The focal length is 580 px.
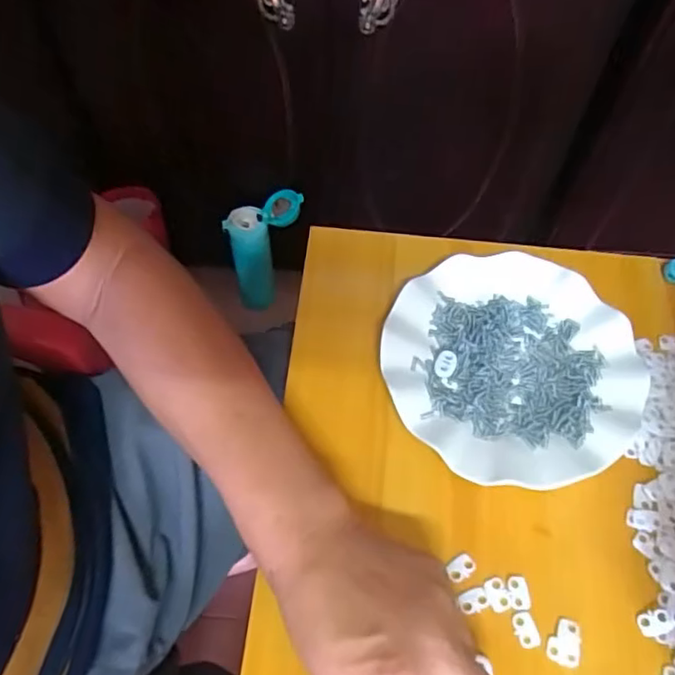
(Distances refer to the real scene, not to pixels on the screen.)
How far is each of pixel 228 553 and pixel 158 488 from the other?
0.09 meters

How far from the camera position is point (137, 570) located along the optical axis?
43.4 cm

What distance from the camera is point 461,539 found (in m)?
0.39

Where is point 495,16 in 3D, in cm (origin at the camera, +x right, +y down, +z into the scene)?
(17.9, -36.4, 66.4)

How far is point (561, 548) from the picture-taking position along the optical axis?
37.8 centimetres

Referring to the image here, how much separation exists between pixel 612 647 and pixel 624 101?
67.6 cm

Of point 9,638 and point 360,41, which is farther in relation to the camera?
point 360,41

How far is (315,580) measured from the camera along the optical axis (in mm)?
306

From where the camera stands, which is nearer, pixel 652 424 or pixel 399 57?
pixel 652 424

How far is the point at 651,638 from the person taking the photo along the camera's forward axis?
348 mm

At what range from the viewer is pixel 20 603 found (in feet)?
1.08

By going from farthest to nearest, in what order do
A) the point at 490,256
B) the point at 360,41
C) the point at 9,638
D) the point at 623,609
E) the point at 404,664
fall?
the point at 360,41 > the point at 490,256 > the point at 623,609 > the point at 9,638 > the point at 404,664

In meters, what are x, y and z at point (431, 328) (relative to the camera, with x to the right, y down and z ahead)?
(0.071, -0.007, 0.445)

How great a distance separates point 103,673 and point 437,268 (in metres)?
0.38

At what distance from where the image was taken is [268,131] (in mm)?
853

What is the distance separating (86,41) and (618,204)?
2.603 ft

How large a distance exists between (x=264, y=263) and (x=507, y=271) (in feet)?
1.82

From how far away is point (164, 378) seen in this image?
35.7cm

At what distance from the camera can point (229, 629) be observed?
797 millimetres

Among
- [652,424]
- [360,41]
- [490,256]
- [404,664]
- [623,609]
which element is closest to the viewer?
[404,664]

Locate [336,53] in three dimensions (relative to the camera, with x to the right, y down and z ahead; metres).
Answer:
(-0.002, -0.356, 0.734)

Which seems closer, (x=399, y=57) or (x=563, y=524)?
(x=563, y=524)

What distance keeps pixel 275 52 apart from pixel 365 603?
0.67 m
